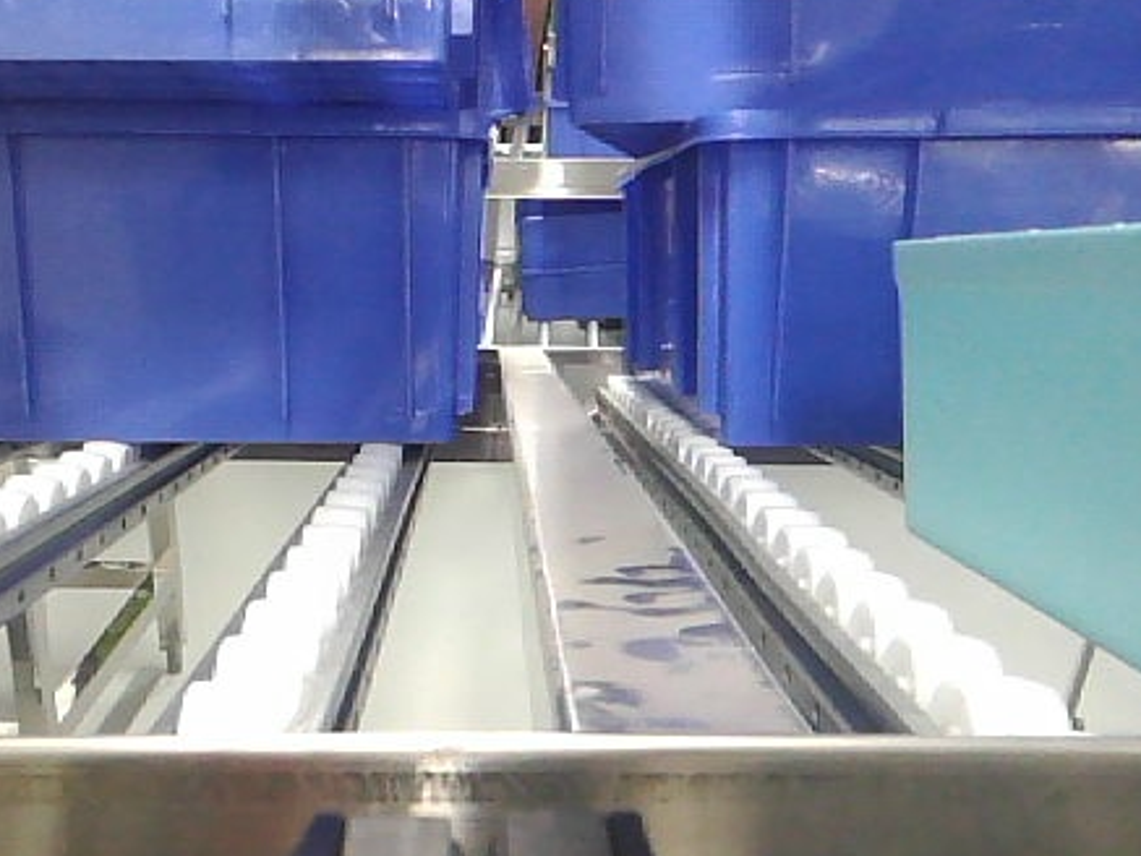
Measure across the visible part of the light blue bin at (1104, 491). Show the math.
Physical span ~ 10.2 cm
Opposite edges: (1104, 228), (1104, 645)
Apparent span = 645 - 228 = 417 px
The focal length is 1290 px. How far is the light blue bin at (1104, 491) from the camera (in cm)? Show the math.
Depth = focal length * physical span / apparent span = 1290 * 10.2 / 417 = 31.6 cm
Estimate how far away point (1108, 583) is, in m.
0.321
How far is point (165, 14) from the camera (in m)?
0.551
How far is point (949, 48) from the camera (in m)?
0.675
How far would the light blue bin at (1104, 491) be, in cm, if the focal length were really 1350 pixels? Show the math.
Depth = focal length * physical span / apparent span = 1350 * 10.2 / 417 = 33.0 cm
